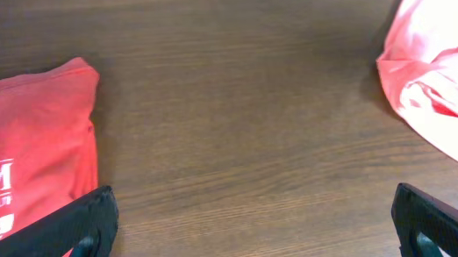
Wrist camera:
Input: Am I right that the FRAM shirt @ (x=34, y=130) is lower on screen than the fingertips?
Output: no
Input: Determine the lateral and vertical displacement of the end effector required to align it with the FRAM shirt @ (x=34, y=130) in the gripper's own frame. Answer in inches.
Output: left: 8.6; down: 3.1
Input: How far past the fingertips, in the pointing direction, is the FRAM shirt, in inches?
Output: 6.5
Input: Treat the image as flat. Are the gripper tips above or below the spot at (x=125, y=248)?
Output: above
